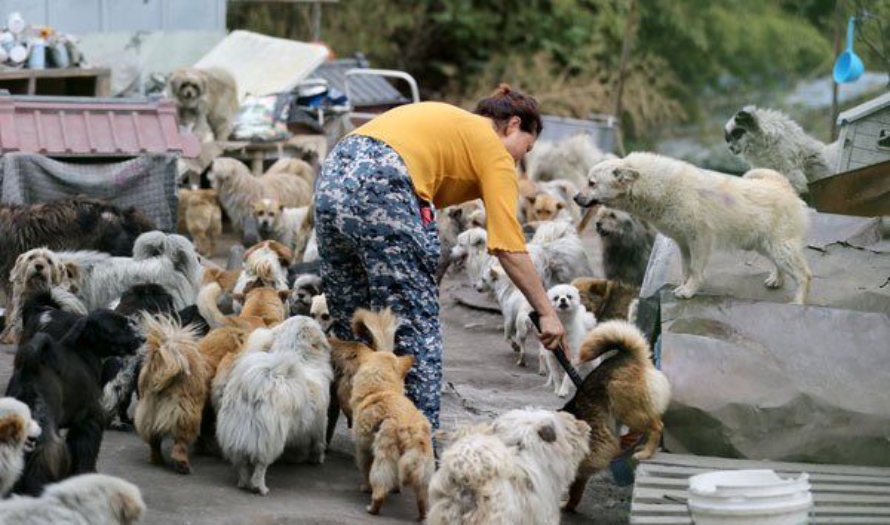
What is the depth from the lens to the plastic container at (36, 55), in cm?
1091.8
